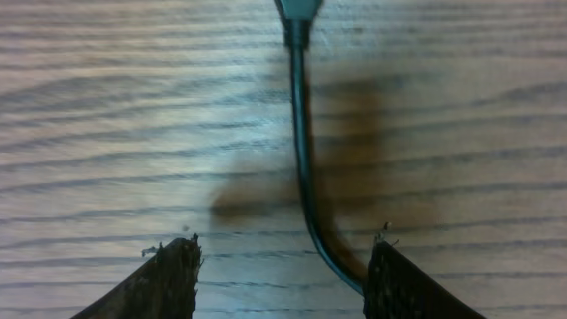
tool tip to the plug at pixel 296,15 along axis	33 mm
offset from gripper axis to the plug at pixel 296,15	right 3 mm / up 64 mm
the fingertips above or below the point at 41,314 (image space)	above
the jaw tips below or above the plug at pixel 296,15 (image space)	below
